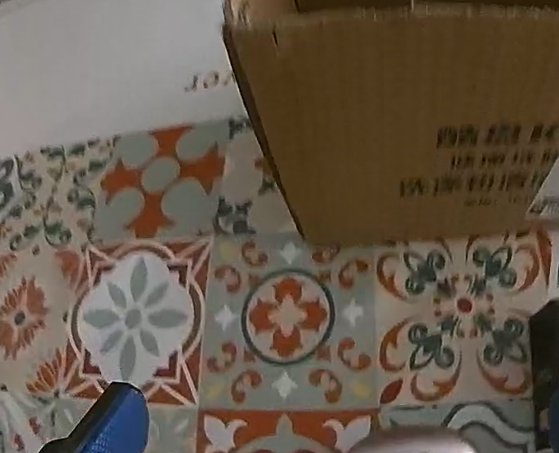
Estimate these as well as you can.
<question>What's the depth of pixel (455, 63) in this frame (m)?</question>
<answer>0.148 metres</answer>
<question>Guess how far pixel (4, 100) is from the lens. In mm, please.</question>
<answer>438 millimetres</answer>
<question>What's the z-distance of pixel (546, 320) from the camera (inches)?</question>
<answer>8.2 inches</answer>
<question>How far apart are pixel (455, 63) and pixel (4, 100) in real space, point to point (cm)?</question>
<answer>44.8 centimetres</answer>
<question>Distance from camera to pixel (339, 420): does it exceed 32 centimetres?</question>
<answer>nope</answer>
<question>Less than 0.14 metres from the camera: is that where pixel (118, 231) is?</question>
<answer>nope</answer>
